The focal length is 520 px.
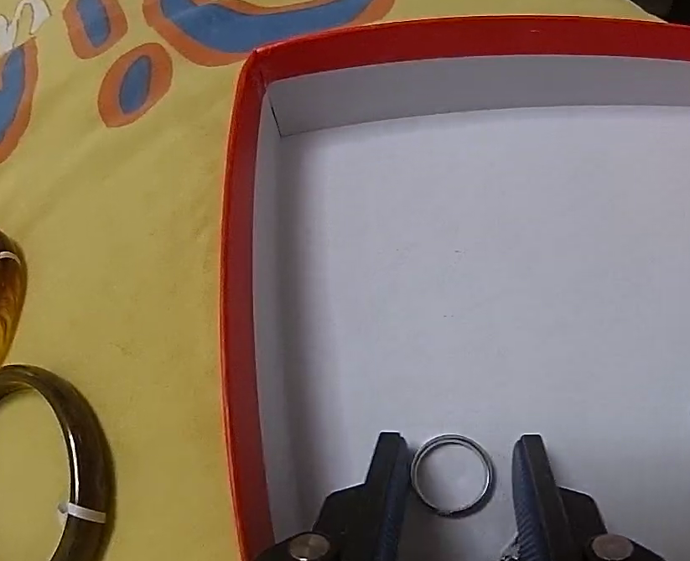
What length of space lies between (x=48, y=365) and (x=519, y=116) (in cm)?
18.1

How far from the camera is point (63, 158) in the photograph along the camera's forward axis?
18.9 centimetres

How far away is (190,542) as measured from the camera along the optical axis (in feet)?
0.392

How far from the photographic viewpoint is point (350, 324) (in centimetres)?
14.2

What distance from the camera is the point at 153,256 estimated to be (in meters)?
0.160

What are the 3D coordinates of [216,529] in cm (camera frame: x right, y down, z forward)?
(-3.6, 6.3, 12.0)

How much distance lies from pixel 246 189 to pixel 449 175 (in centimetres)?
6.6

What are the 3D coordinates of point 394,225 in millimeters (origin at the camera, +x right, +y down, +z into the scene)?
(15, -17, 155)

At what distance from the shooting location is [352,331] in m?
0.141

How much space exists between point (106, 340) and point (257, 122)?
0.262 feet

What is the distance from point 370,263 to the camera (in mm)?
150

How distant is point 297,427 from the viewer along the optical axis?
0.127 meters

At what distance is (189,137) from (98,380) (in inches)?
3.57

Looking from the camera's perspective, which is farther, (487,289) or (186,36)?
(186,36)

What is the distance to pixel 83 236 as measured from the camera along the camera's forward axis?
0.555 ft

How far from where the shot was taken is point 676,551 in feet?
0.327

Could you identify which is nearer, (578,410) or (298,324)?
(578,410)

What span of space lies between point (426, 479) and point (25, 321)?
0.473 feet

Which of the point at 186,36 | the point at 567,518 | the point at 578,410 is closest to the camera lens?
the point at 567,518

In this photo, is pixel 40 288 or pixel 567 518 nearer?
pixel 567 518

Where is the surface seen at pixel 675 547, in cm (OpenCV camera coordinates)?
(8.3, 7.0, 10.0)

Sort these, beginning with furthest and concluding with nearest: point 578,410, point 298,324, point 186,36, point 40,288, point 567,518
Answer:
point 186,36 > point 40,288 > point 298,324 > point 578,410 > point 567,518

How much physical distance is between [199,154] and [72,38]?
13.9cm
